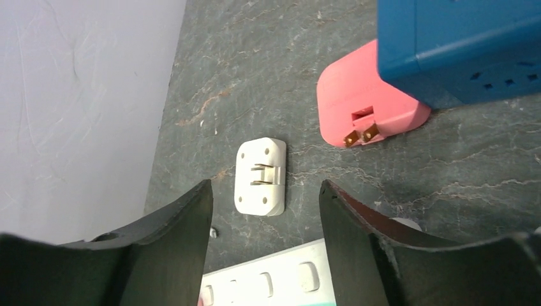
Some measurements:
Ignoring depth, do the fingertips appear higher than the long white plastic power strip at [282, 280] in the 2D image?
yes

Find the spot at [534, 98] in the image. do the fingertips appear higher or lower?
lower

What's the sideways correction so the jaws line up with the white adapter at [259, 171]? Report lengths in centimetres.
0.6 centimeters to the left

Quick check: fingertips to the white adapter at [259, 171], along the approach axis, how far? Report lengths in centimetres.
5.3 centimeters

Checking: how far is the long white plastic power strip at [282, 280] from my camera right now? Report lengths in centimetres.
17.3 centimeters

